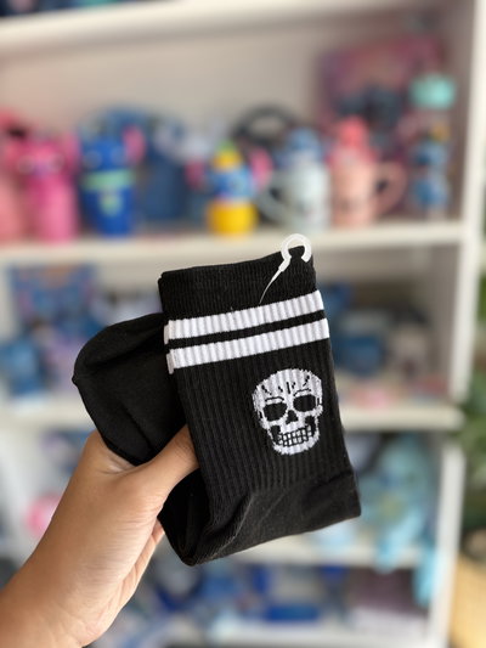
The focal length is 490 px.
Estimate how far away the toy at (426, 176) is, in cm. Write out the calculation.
Endpoints: (429, 136), (429, 216)
Real size ≈ 14.0 cm
Size in pixels = 216 - 136 = 80 px
Depth = focal length * real size / size in pixels = 490 * 14.0 / 80 = 85.8 cm
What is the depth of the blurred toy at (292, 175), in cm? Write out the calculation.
Endpoints: (299, 126), (299, 232)
Real size ≈ 18.3 cm
Size in pixels = 232 - 126 = 106 px
Depth = focal length * real size / size in pixels = 490 * 18.3 / 106 = 84.6 cm
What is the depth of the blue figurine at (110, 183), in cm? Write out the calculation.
Endpoints: (107, 130), (107, 236)
Real size ≈ 19.9 cm
Size in pixels = 236 - 130 = 106 px
Depth = focal length * real size / size in pixels = 490 * 19.9 / 106 = 92.0 cm
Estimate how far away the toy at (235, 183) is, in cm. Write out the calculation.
Endpoints: (230, 142), (230, 235)
Real size ≈ 16.6 cm
Size in pixels = 235 - 142 = 93 px
Depth = focal length * real size / size in pixels = 490 * 16.6 / 93 = 87.5 cm
